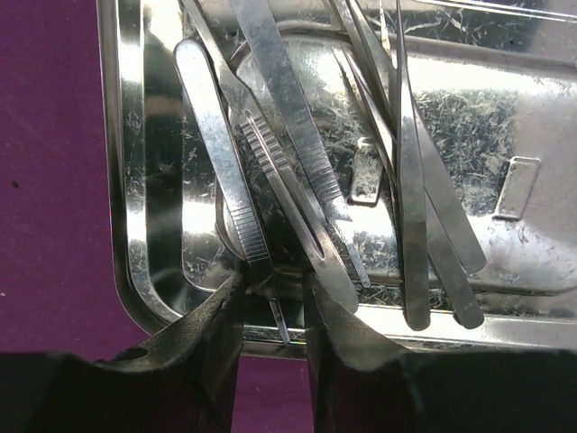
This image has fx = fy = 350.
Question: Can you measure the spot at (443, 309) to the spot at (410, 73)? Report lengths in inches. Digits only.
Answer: 4.0

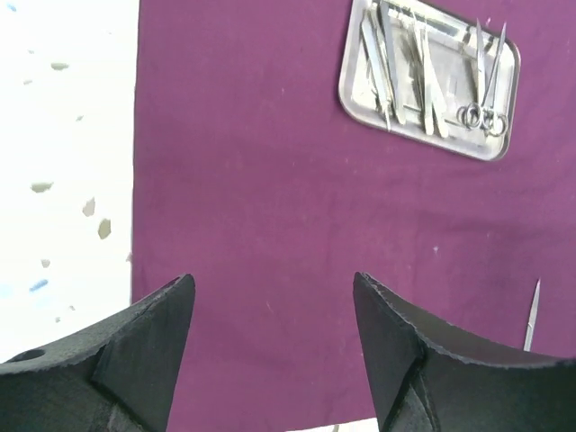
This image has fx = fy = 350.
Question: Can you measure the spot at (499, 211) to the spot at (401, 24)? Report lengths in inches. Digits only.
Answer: 10.3

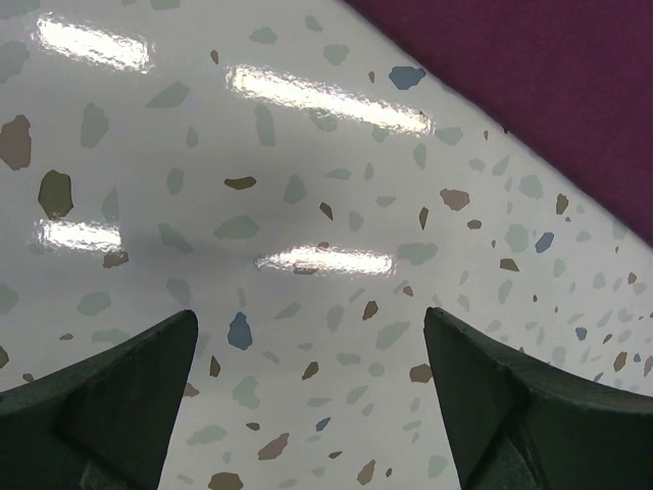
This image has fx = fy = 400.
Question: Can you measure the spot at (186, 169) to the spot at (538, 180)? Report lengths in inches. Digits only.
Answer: 7.9

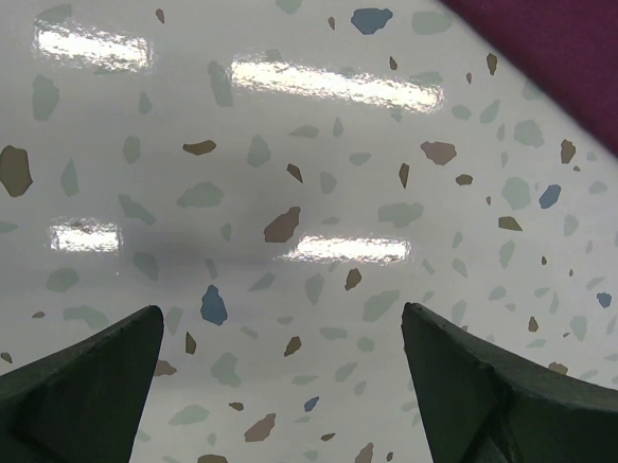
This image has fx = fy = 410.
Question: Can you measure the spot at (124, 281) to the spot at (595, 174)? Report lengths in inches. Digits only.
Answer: 10.4

